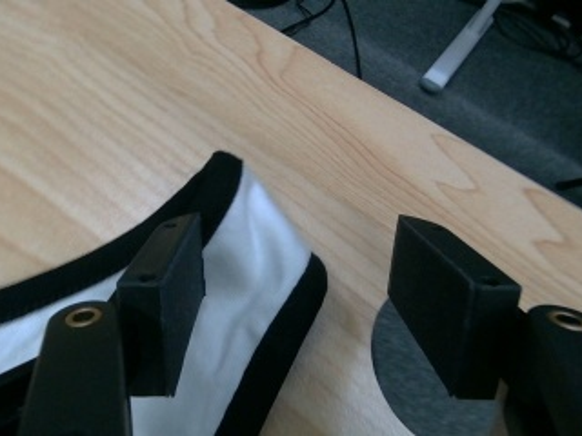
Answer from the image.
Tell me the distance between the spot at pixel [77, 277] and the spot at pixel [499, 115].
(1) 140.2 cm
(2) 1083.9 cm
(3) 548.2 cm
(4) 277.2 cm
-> 1
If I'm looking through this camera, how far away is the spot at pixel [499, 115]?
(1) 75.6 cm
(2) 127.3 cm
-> 2
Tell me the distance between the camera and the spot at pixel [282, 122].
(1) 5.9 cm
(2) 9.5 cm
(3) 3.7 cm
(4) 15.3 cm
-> 4
